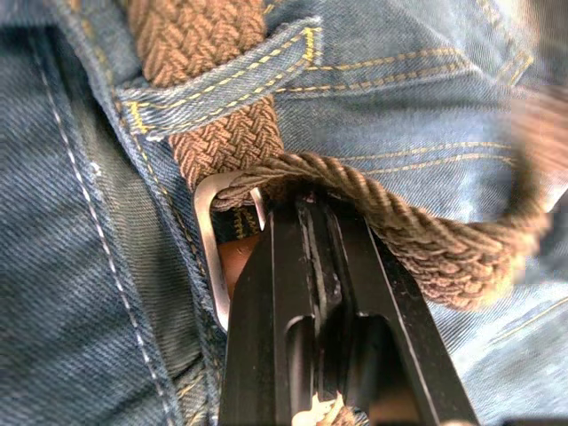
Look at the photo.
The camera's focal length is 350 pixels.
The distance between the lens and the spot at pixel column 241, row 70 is 9.1 cm.
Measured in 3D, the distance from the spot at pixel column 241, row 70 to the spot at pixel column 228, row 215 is 3.9 cm.
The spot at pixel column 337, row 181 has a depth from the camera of 7.7 cm.
